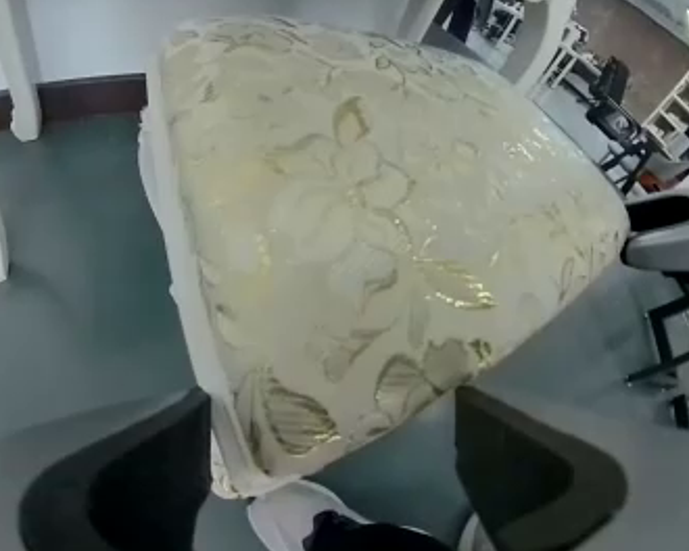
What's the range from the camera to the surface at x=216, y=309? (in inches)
3.0 in, roughly.
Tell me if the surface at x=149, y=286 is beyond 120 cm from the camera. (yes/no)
No
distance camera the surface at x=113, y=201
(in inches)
21.3 in from the camera.
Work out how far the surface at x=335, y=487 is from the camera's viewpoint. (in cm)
Looks like 43.3 cm.
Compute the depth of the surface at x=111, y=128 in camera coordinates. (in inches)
Approximately 24.8 in.
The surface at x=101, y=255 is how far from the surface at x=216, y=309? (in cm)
57.0 cm or so.
